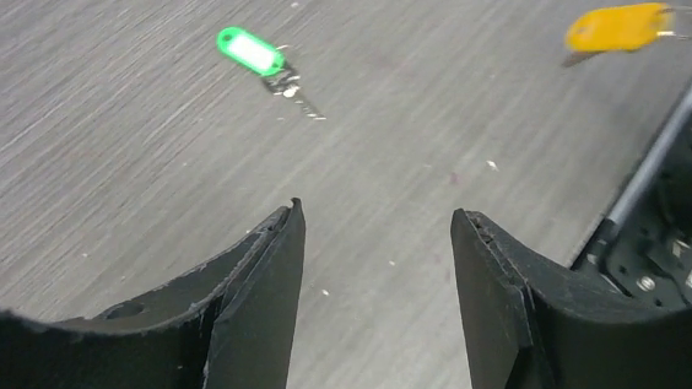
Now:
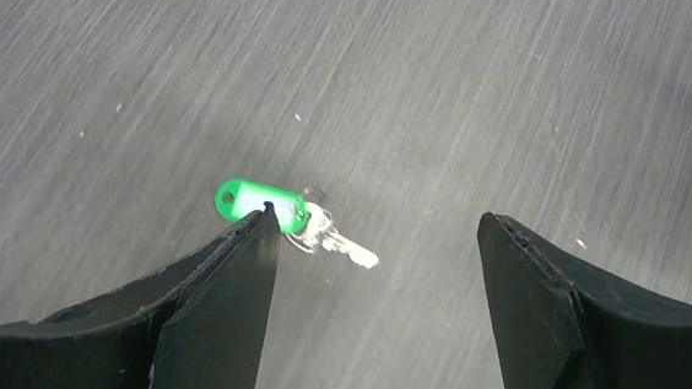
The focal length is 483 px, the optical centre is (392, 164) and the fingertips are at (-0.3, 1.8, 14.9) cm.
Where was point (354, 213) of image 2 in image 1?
[316, 80]
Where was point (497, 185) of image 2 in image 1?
[434, 98]
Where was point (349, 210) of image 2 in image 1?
[313, 77]
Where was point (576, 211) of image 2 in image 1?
[493, 139]
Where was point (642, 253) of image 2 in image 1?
[545, 190]
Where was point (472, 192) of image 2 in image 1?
[413, 96]
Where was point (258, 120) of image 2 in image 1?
out of view
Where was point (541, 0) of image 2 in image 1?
out of view
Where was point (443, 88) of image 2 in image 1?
[409, 20]
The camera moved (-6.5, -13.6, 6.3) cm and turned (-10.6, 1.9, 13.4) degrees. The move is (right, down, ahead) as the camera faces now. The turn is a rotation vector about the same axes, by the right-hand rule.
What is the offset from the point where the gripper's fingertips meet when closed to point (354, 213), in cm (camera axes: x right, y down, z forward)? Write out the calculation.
Same point in image 1: (316, 80)
Lens distortion: small
Corrected for the turn = (316, 80) rotated by (10.6, -1.9, -13.4) degrees = (266, 7)
Disparity in y = 7 - 213 = -206 px
Pixels from centre = 7 - 164 = -157 px
Depth = (focal length × move down - pixels from centre × move ahead) / disparity = (483 × (-13.6) - (-157) × 6.3) / (-206) = (-6568.8 - (-989.1)) / (-206) = -5579.7 / (-206) = 27.1 cm
Right of the camera = (x - centre x) × depth / focal length = (354 - 392) × 27.1 / 483 = -2.1 cm
Down from the camera = (y - centre y) × depth / focal length = (213 - 164) × 27.1 / 483 = 2.7 cm
From the fingertips = (right, down, depth) - fingertips = (-2.1, 2.7, 27.1) - (-0.3, 1.8, 14.9) = (-1.8, 0.9, 12.2) cm
Between the fingers? no
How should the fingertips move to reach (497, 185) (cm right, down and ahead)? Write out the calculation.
Same point in image 1: (434, 98)
Lens distortion: small
Corrected for the turn = (434, 98) rotated by (10.6, -1.9, -13.4) degrees = (392, -2)
Disparity in y = -2 - 185 = -187 px
Pixels from centre = -2 - 164 = -166 px
Depth = (focal length × move down - pixels from centre × move ahead) / disparity = (483 × (-13.6) - (-166) × 6.3) / (-187) = (-6568.8 - (-1045.8)) / (-187) = -5523 / (-187) = 29.5 cm
Right of the camera = (x - centre x) × depth / focal length = (497 - 392) × 29.5 / 483 = 6.4 cm
Down from the camera = (y - centre y) × depth / focal length = (185 - 164) × 29.5 / 483 = 1.3 cm
From the fingertips = (right, down, depth) - fingertips = (6.4, 1.3, 29.5) - (-0.3, 1.8, 14.9) = (6.7, -0.5, 14.6) cm
Between the fingers? no
